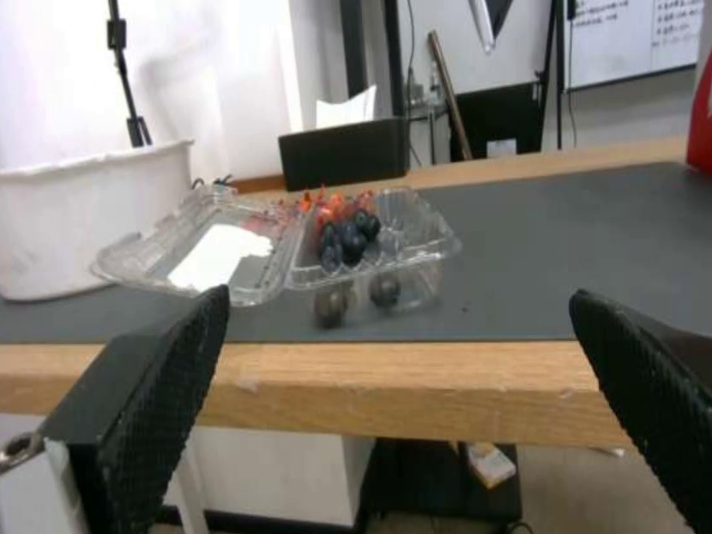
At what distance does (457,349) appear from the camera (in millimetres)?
177

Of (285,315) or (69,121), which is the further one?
(69,121)

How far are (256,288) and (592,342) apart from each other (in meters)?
0.180

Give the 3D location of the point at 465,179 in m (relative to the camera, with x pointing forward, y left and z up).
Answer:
(0.574, -0.152, 0.090)

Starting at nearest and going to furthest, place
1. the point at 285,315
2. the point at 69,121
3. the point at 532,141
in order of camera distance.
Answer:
the point at 285,315 < the point at 69,121 < the point at 532,141

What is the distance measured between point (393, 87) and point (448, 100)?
1.204 meters

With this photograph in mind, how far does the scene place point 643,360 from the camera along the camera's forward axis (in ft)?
0.287

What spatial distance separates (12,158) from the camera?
3.747 feet

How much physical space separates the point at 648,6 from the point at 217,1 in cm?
222.1

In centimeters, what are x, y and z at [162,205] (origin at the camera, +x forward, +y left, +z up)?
(42.9, 19.8, 4.7)

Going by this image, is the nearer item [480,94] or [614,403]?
[614,403]

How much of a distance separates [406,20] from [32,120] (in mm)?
1950

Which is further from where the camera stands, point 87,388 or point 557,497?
point 557,497

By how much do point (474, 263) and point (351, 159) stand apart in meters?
0.478

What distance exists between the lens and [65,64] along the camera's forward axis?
1.031 meters

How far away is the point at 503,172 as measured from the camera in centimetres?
59.3

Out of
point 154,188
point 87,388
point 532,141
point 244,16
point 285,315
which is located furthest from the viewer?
point 532,141

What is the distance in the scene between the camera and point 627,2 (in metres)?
2.111

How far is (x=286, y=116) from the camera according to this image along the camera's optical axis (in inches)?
33.50

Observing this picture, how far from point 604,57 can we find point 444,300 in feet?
8.260

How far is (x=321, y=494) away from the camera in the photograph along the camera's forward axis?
110.4 centimetres

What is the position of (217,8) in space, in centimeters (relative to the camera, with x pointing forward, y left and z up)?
(88.4, 29.1, 40.8)

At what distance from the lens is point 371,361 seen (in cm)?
17.9
